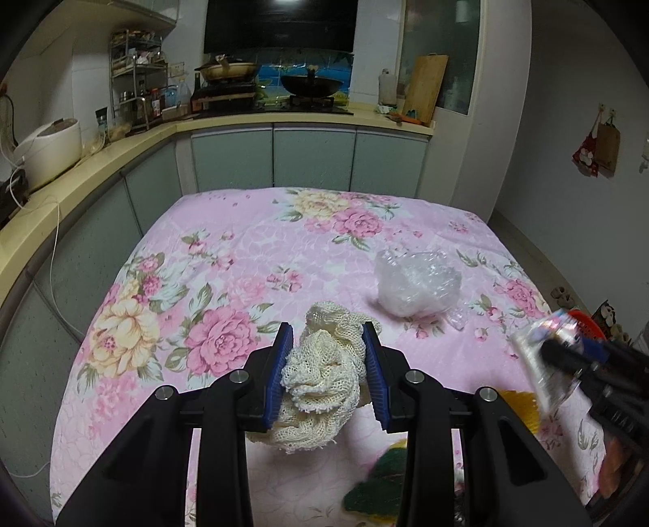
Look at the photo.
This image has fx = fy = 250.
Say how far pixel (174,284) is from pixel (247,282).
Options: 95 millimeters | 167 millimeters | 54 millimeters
95 millimeters
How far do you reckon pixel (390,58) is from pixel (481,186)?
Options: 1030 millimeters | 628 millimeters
1030 millimeters
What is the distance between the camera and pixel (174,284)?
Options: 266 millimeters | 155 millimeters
266 millimeters
